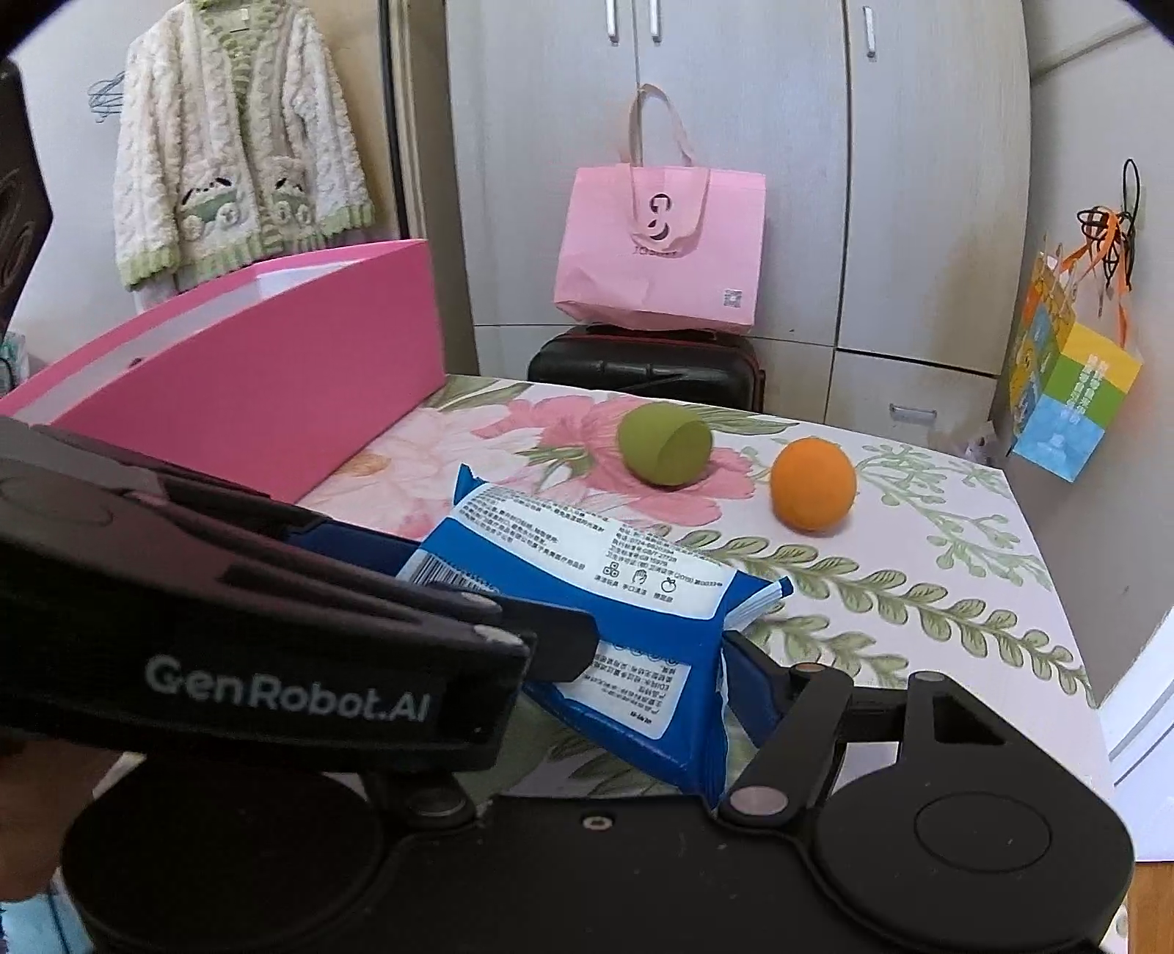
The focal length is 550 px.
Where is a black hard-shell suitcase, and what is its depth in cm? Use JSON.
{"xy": [682, 365], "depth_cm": 76.2}
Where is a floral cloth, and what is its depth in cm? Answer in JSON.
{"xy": [931, 574], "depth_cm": 20.6}
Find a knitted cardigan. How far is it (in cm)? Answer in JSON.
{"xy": [238, 153], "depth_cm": 67.4}
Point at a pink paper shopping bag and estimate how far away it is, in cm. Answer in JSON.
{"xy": [662, 246], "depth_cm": 74.3}
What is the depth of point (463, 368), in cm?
130.7
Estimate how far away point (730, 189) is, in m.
0.691
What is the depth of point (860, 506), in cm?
24.9
